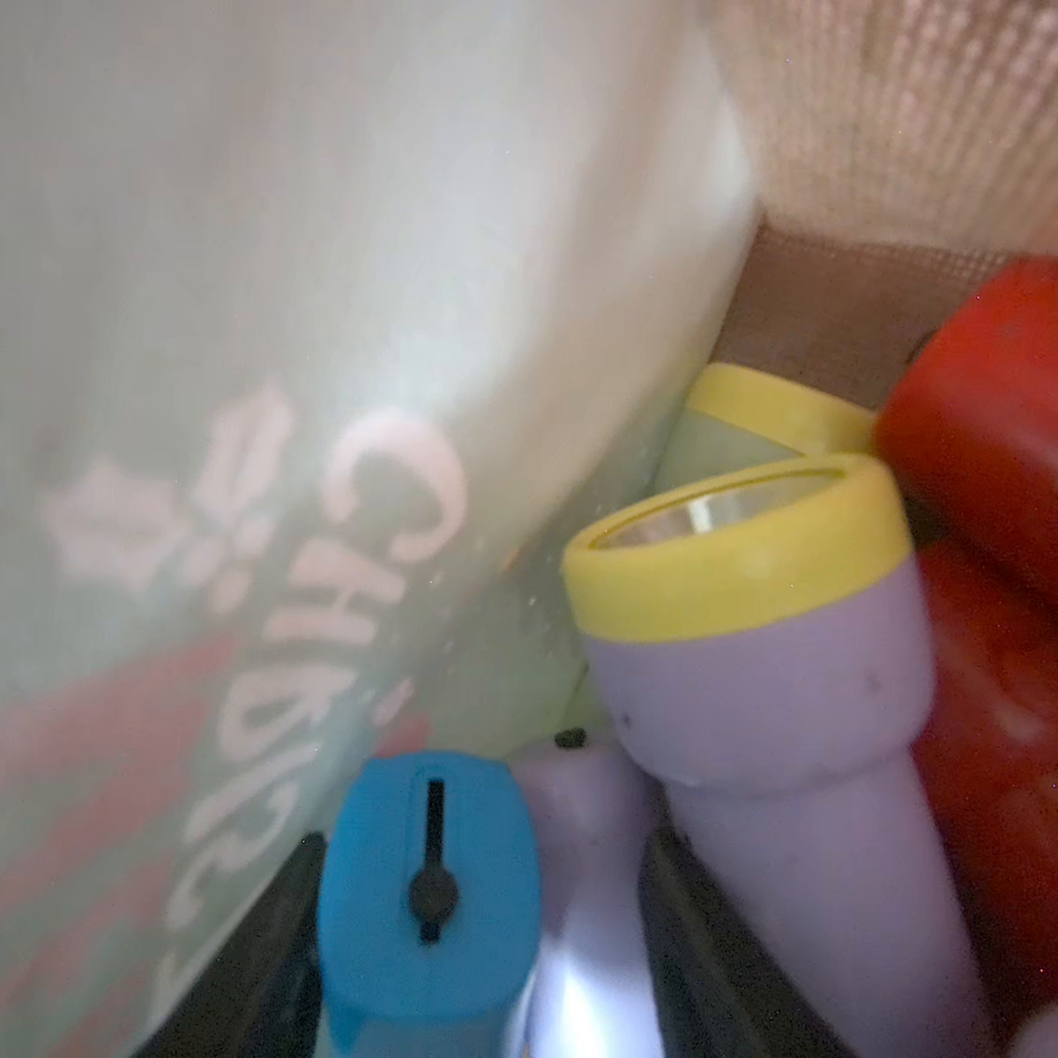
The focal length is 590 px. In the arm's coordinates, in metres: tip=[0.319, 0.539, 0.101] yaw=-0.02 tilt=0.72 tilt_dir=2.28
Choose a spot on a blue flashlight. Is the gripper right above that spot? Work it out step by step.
Blue flashlight: at (425, 871)
Spot straight below the gripper: (492, 866)
Error right in the image ~ 0.000 m
Error up in the image ~ 0.007 m
Image right, in the arm's axes = (cos(yaw), sin(yaw)) = (cos(-0.02), sin(-0.02)) = (1.000, -0.020)
Image up, in the arm's axes = (-sin(yaw), cos(yaw)) = (0.020, 1.000)
Move = error right * image right + error up * image up = 0.000 * (1.000, -0.020) + 0.007 * (0.020, 1.000) = (0.000, 0.007) m
New position = tip + move = (0.319, 0.539) + (0.000, 0.007) = (0.319, 0.546) m
Distance to move = sqrt(0.000**2 + 0.007**2) = 0.007 m
Lined up (within 0.02 m)? 0.007 < 0.02, so yes
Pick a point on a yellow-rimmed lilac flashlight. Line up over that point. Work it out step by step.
Yellow-rimmed lilac flashlight: at (767, 677)
Spot straight below the gripper: (492, 866)
Error right in the image ~ 0.040 m
Error up in the image ~ 0.033 m
Image right, in the arm's axes = (cos(yaw), sin(yaw)) = (cos(-0.02), sin(-0.02)) = (1.000, -0.020)
Image up, in the arm's axes = (-sin(yaw), cos(yaw)) = (0.020, 1.000)
Move = error right * image right + error up * image up = 0.040 * (1.000, -0.020) + 0.033 * (0.020, 1.000) = (0.041, 0.032) m
New position = tip + move = (0.319, 0.539) + (0.041, 0.032) = (0.360, 0.571) m
Distance to move = sqrt(0.041**2 + 0.032**2) = 0.052 m
Already lined up (within 0.02 m)? 0.052 >= 0.02, so no
